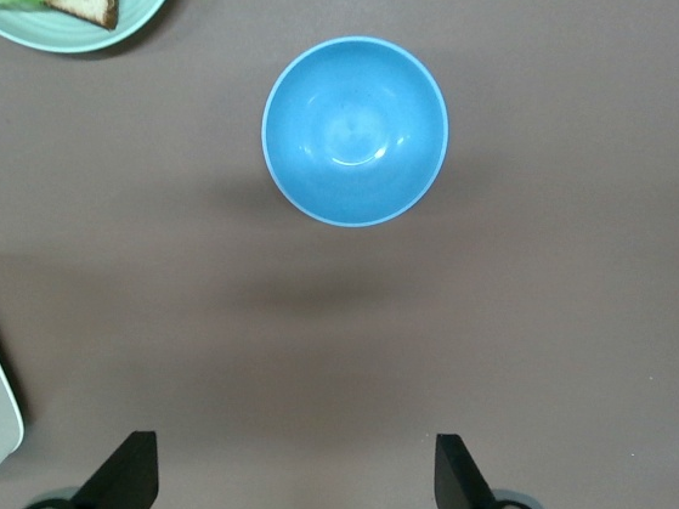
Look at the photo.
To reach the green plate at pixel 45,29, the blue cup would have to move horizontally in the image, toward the left.
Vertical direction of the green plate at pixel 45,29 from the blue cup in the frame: up
